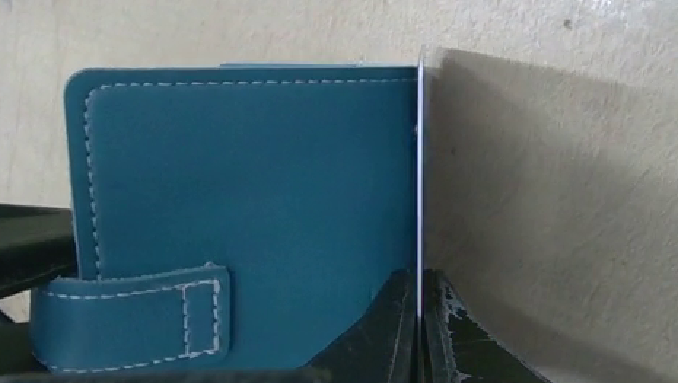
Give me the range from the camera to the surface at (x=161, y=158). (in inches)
5.1 inches.
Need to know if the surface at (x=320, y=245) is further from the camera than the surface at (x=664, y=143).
Yes.
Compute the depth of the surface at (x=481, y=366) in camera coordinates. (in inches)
3.3 inches.
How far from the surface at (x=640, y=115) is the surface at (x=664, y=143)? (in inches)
0.3 inches.
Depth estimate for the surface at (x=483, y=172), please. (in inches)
6.0 inches.
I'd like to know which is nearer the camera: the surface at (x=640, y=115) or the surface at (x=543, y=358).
The surface at (x=640, y=115).
